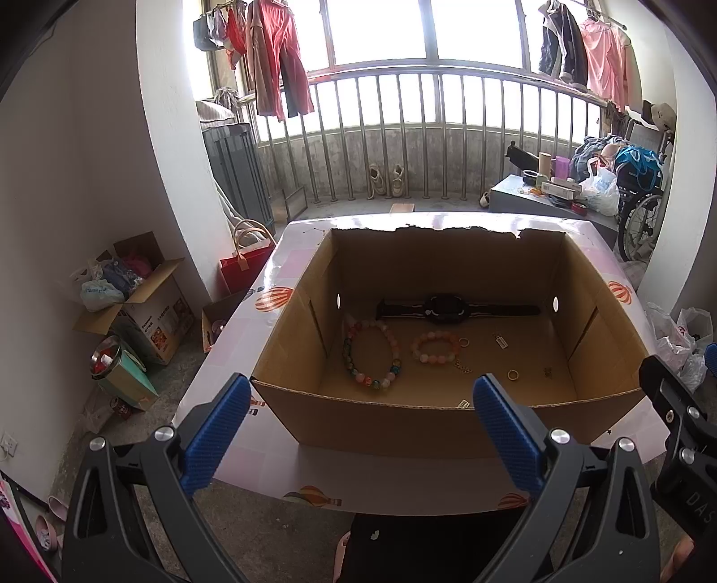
Which of point column 254, row 115 and point column 421, row 110 is at the greater distance from the camera?
point column 254, row 115
Give me the range from the camera to point column 233, row 206. (Unit: feet) Roughly is fine.
~4 feet
How far off is point column 393, row 359 from whoever took this picture? (Unit: feet) Roughly is fine.
~1 foot
Between point column 458, row 230 and point column 251, row 98, what's closest to the camera?
point column 458, row 230
What's the distance from my viewpoint to point column 559, row 304? (Unit: feet) Roughly is fine.
~1 foot
